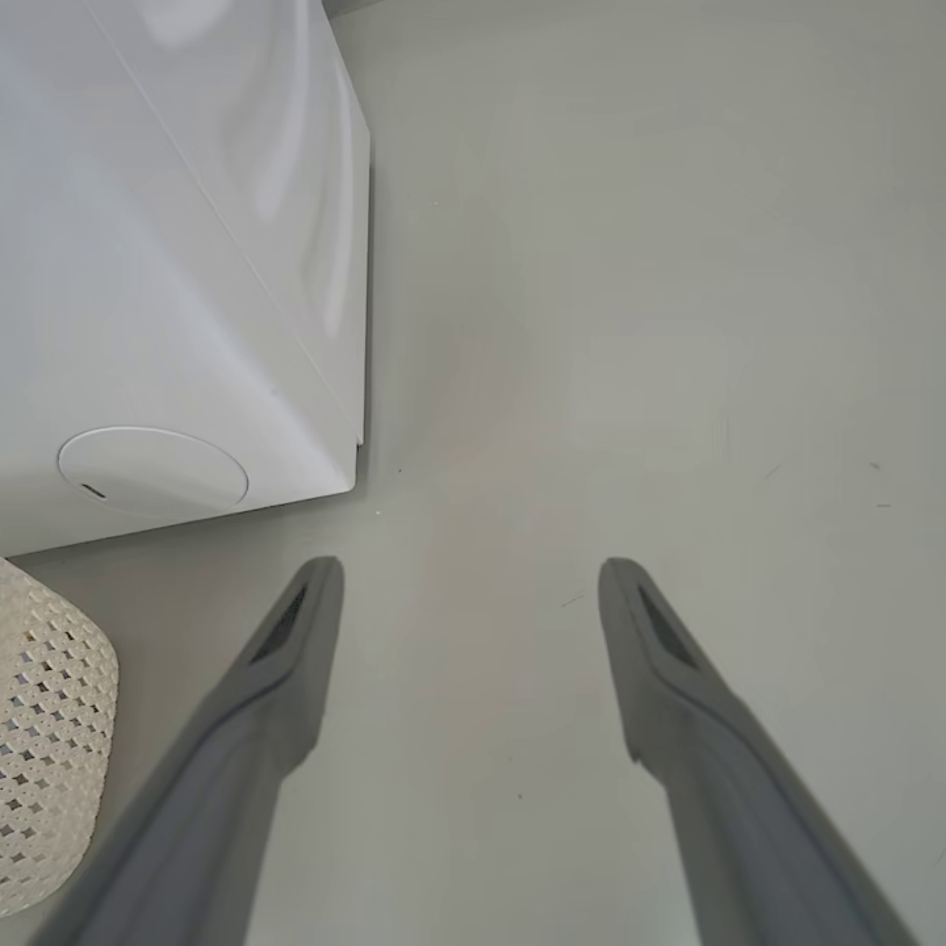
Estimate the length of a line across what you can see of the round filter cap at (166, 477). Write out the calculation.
Actual span ~ 10.8 cm
Edge pixels: (68, 440), (238, 505)
Span in pixels = sqrt((238 - 68)**2 + (505 - 440)**2) = 182 px
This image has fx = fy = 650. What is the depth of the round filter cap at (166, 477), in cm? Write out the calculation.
Distance from the camera = focal length * actual span / span in pixels = 650 * 10.8 / 182 = 38.6 cm
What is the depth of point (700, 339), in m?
0.42
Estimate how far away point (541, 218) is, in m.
0.52
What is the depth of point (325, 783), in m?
0.34
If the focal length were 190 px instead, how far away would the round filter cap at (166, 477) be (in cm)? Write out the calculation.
Distance from the camera = focal length * actual span / span in pixels = 190 * 10.8 / 182 = 11.3 cm
